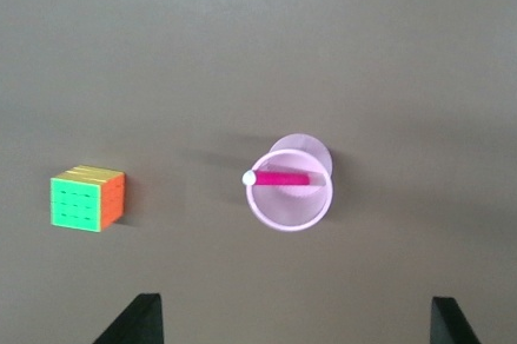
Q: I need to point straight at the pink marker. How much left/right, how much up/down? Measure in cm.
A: I'd say 6.3 cm left and 1.1 cm up.
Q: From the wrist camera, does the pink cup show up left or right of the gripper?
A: Left.
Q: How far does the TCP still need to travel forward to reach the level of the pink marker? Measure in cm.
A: Around 30.0 cm forward.
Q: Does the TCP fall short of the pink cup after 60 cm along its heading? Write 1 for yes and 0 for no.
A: 0
